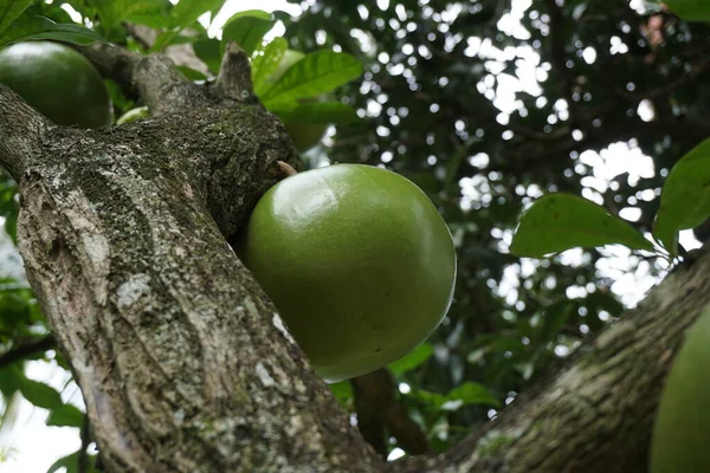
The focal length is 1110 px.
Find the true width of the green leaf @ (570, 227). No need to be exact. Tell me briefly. Somewhere near 4cm.
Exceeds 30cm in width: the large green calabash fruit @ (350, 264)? no
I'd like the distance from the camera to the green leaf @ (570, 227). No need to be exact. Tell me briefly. Around 89cm.
